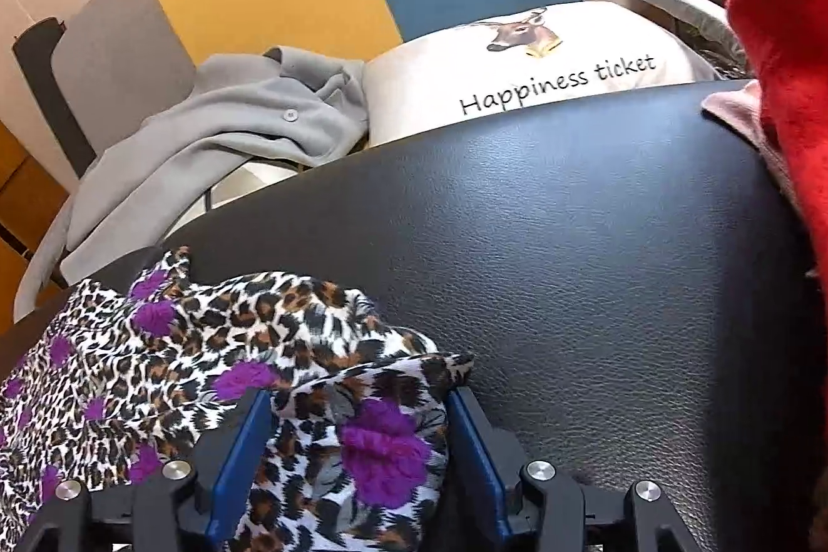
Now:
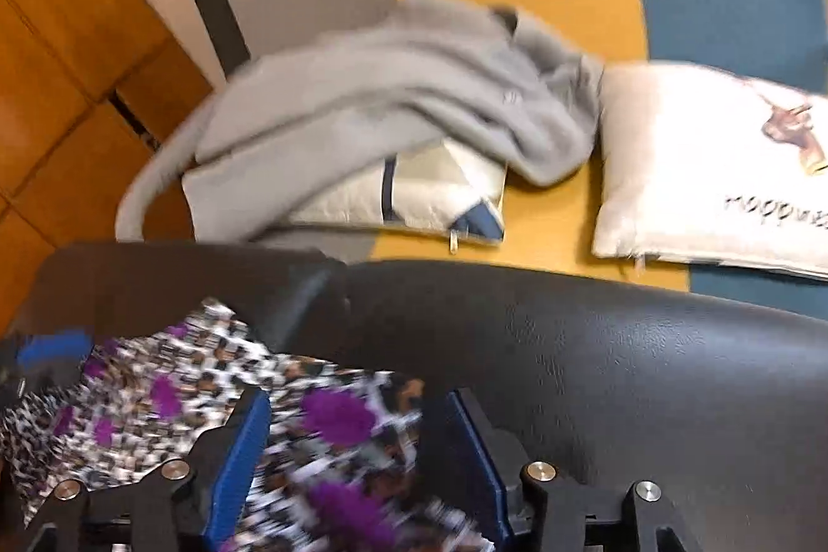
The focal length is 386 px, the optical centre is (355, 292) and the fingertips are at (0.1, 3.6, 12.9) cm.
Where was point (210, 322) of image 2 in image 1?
[80, 290]
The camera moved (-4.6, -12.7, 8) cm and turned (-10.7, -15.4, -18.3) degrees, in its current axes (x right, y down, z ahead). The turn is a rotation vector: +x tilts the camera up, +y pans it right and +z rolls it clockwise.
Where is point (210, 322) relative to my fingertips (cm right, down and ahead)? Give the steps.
Match in image 1: (80, 290)
Lens distortion: too large to triangulate
Depth ≈ 22.1 cm
Right of the camera ≈ -8.7 cm
Down from the camera ≈ 1.8 cm
From the fingertips = (right, down, depth) - fingertips = (-8.7, 1.8, 22.1) - (0.1, 3.6, 12.9) = (-8.8, -1.8, 9.2) cm
Between the fingers? no
